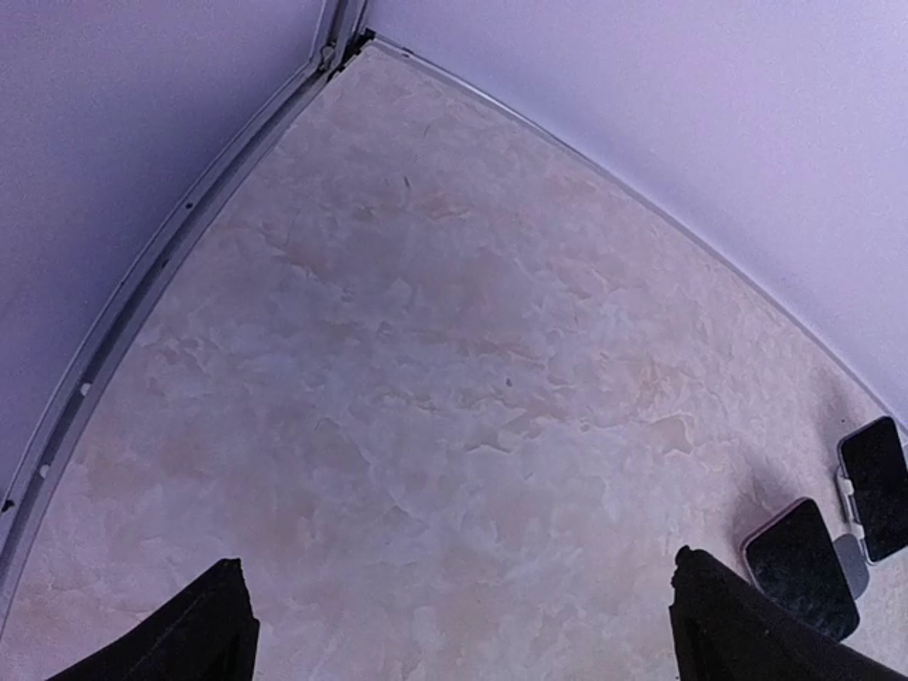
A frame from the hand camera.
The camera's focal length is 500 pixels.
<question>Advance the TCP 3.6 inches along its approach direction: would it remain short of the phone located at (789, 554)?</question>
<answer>Yes</answer>
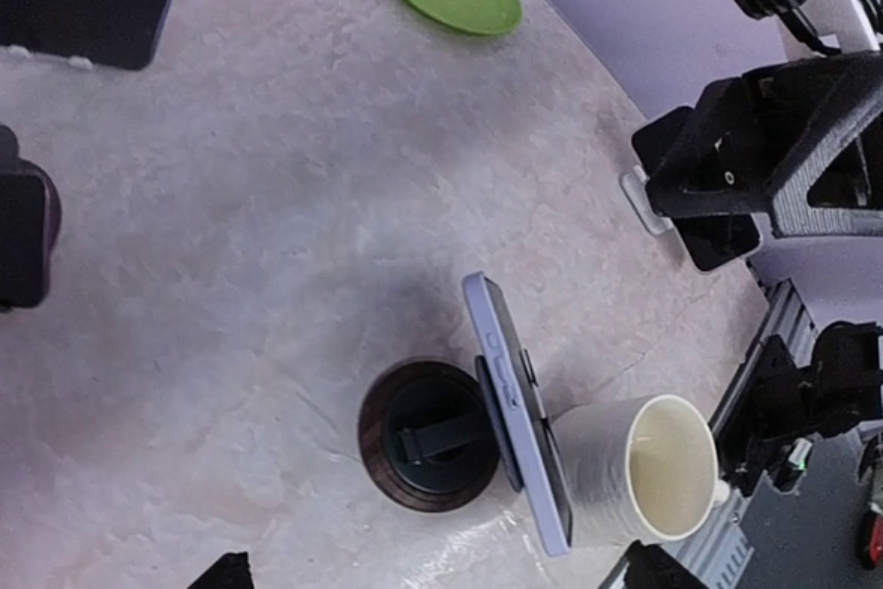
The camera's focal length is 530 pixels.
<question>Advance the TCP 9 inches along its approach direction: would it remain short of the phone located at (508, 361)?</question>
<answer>No</answer>
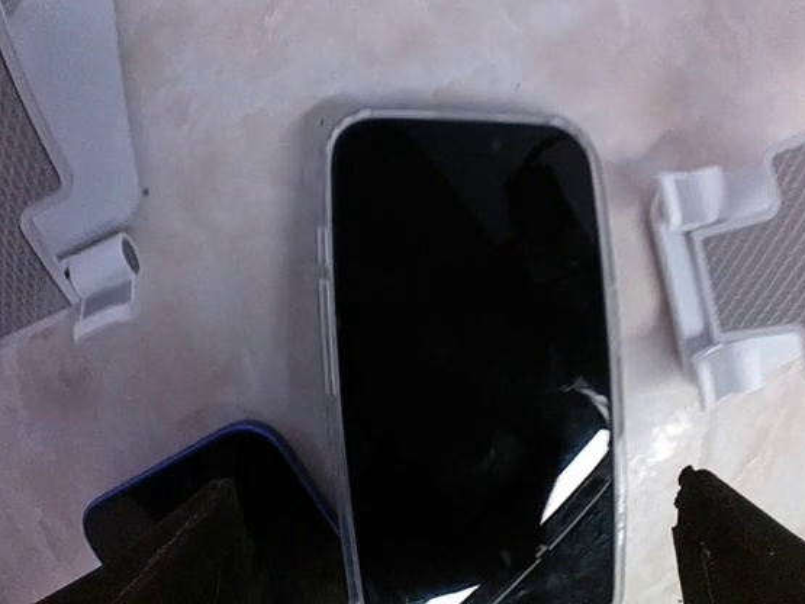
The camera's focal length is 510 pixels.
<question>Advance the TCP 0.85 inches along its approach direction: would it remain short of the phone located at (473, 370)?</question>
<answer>Yes</answer>
